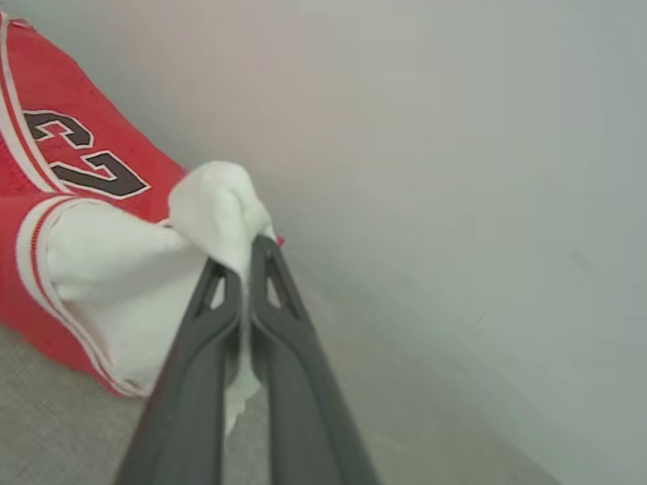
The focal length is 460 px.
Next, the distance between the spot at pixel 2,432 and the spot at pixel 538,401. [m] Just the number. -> 0.488
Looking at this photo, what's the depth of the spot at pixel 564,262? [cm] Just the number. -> 40.7
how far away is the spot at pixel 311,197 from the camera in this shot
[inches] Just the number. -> 17.4
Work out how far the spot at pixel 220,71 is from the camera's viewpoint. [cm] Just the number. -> 39.3
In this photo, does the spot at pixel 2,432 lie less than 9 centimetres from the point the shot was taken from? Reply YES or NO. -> NO
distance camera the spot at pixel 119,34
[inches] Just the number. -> 15.7
